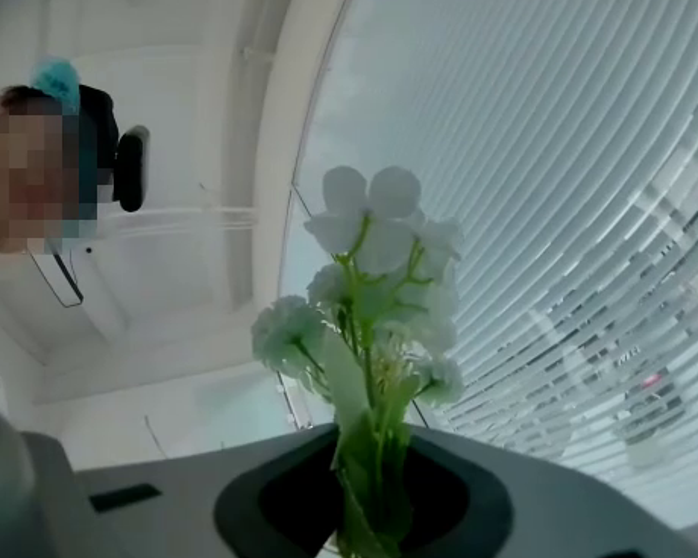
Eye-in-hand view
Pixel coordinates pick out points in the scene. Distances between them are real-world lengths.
Measured point to point, the spot at (248, 408) and the spot at (490, 414) are 250 cm apart.
The camera sees the spot at (468, 109) at a depth of 34 cm.
The spot at (248, 408) is at a depth of 213 cm.
The depth of the spot at (326, 158) is 83 cm.
